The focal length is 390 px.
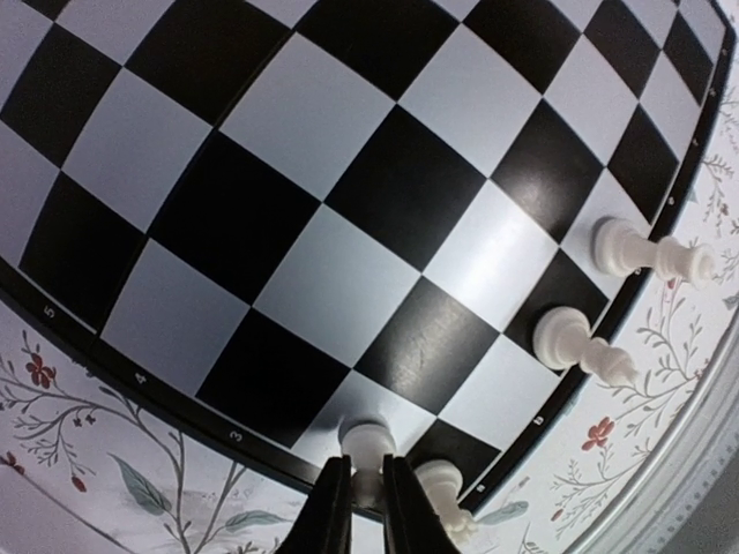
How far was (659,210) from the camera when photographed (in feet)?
0.38

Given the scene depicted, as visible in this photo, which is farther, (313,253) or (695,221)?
(695,221)

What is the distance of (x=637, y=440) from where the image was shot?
15.9 centimetres

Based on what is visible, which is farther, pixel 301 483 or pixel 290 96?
pixel 301 483

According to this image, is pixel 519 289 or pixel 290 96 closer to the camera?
pixel 290 96

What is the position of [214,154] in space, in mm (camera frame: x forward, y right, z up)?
(87, -37, 28)

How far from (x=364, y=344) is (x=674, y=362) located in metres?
0.17

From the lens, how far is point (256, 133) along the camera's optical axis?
0.289ft

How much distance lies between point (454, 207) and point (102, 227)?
0.09 m

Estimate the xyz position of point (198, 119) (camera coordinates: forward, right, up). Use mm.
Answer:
(85, -41, 37)

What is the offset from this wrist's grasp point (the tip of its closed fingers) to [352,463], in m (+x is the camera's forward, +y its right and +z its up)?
(0.006, -0.004, -0.001)

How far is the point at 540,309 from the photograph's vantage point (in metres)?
0.11

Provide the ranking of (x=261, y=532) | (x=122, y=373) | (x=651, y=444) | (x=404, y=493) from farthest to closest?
(x=651, y=444) > (x=261, y=532) > (x=122, y=373) > (x=404, y=493)

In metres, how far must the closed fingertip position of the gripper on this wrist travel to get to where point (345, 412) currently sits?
0.02

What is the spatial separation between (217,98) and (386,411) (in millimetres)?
95

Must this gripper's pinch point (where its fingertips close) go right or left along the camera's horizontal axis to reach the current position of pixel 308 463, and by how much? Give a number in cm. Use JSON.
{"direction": "left", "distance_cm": 1.8}

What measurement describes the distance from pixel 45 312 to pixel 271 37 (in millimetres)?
97

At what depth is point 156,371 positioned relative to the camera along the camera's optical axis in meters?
0.09

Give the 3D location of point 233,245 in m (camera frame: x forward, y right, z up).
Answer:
(0.092, -0.032, 0.007)

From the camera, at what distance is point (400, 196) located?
0.319ft

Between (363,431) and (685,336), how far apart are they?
17.0 cm

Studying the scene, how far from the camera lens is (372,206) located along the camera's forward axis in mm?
96

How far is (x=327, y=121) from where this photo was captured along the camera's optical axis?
0.09 meters

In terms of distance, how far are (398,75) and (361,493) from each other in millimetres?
105

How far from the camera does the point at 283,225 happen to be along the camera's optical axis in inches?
3.68

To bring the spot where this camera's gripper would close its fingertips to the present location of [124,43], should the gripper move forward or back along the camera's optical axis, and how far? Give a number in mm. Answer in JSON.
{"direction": "back", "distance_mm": 17}

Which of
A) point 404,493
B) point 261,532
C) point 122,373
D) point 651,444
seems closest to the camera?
point 404,493
